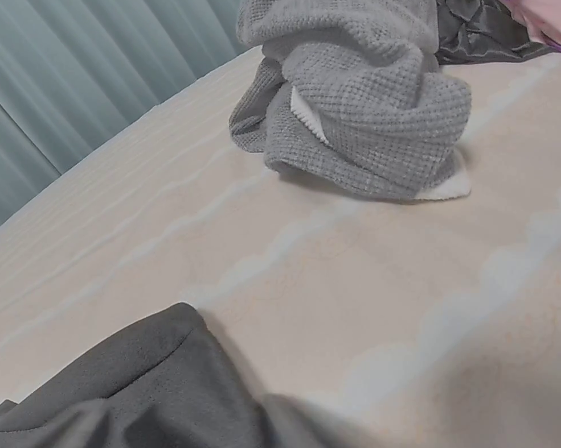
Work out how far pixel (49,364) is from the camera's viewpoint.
0.135 m

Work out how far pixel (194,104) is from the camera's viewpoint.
0.549 m

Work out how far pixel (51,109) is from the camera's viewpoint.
0.990 m

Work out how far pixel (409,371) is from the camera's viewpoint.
0.086 m

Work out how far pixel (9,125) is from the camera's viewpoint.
0.931 m

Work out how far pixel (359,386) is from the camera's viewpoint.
0.087 m

